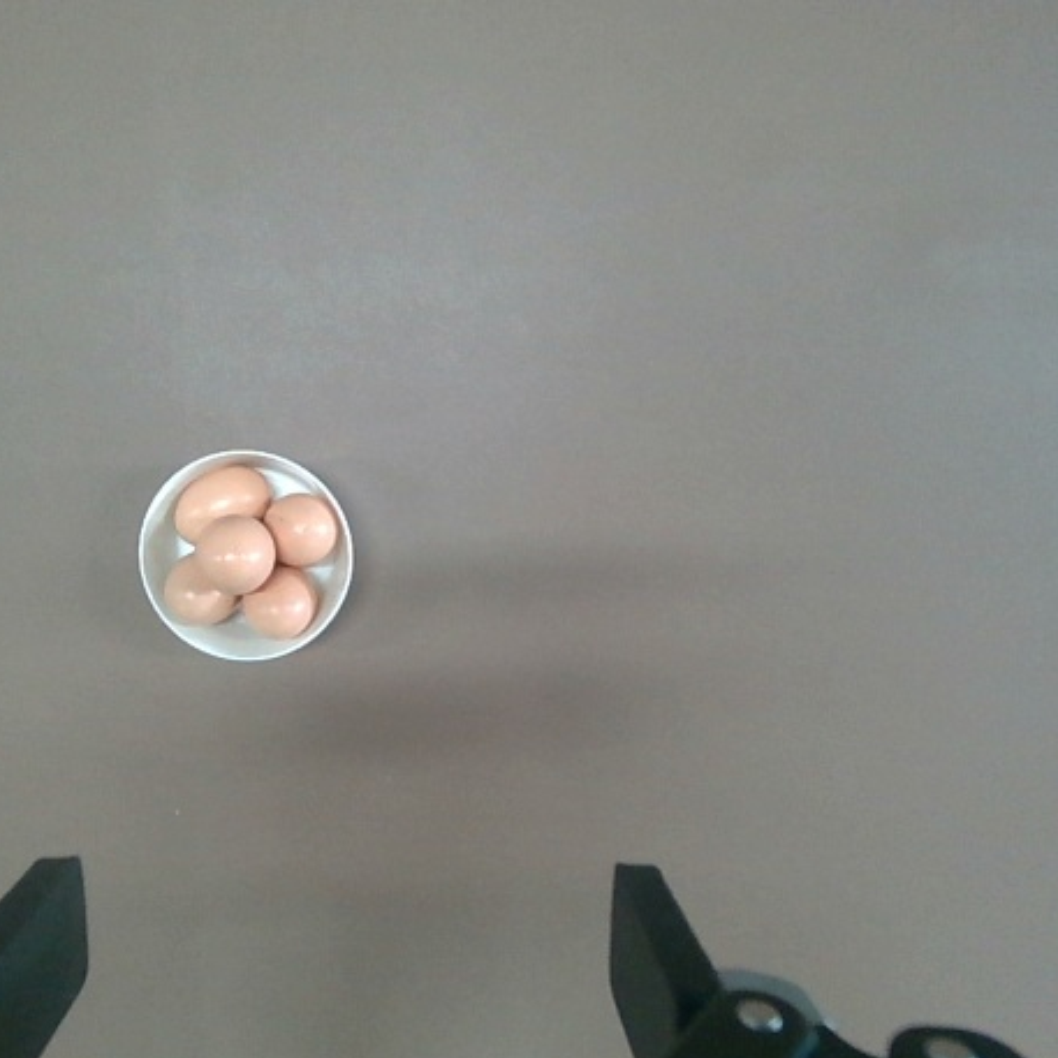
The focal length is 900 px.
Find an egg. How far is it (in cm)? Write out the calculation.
Pixel: (230, 491)
Edges: (174, 517), (267, 482)
Apparent span = √((267 − 174)² + (517 − 482)²) = 99 px
Real span ≈ 5.6 cm
Distance = focal length × real span / apparent span = 900 × 5.6 / 99 = 50.9 cm
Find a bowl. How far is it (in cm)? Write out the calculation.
Pixel: (234, 637)
Edges: (140, 555), (353, 555)
Apparent span = 353 − 140 = 213 px
Real span ≈ 12.2 cm
Distance = focal length × real span / apparent span = 900 × 12.2 / 213 = 51.5 cm
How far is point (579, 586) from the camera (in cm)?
55.6
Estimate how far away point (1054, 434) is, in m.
0.548
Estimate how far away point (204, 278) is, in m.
0.521
